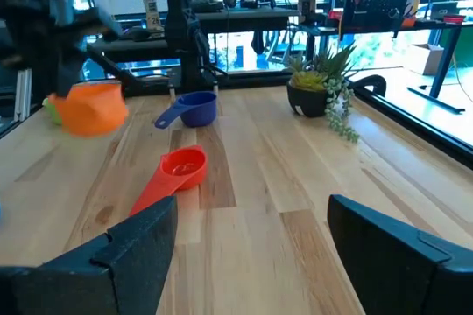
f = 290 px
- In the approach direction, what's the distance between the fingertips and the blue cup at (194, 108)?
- ~40.2 cm
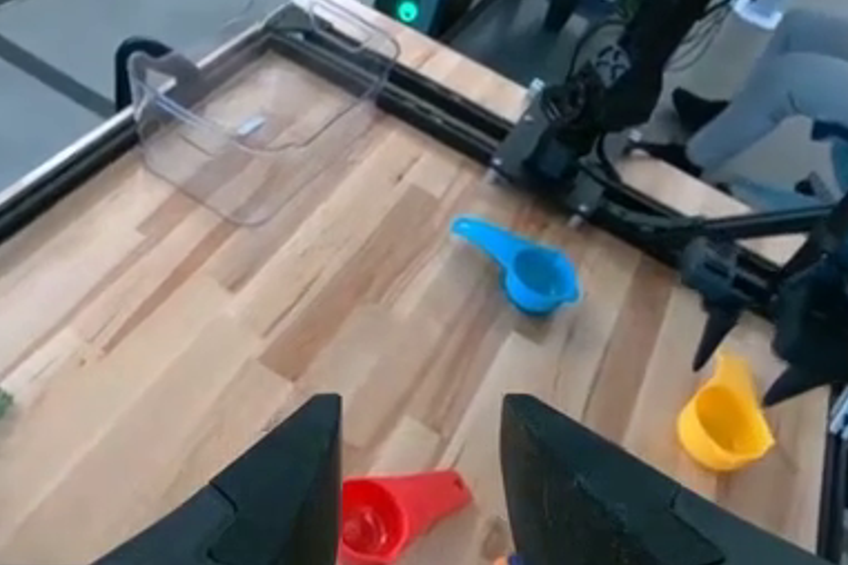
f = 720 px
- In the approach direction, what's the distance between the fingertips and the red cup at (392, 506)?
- ~34.4 cm
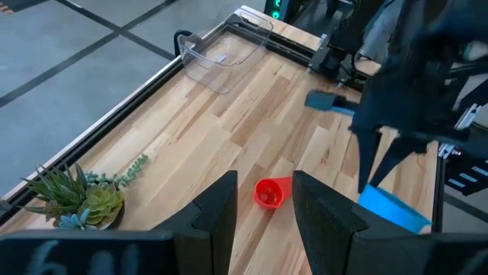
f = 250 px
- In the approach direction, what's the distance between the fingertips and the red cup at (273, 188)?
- ~35.6 cm
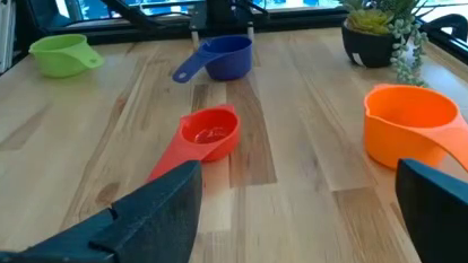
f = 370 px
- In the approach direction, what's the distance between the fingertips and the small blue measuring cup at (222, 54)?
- ~40.3 cm
